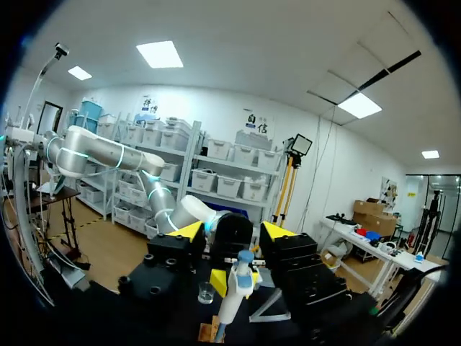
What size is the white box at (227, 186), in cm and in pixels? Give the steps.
Actual span ≈ 24.7 cm
Opposite edges: (218, 184), (238, 189)
Span in the image = sqrt((238 - 218)^2 + (189 - 184)^2) = 21 px
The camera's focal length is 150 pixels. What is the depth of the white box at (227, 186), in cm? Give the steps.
Depth = focal length * actual span / span in the image = 150 * 24.7 / 21 = 176.4 cm
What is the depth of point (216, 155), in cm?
186.9
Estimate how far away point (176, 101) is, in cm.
239.7
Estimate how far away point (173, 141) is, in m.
1.864
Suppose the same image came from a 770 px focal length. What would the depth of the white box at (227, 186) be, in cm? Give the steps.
Depth = focal length * actual span / span in the image = 770 * 24.7 / 21 = 905.7 cm
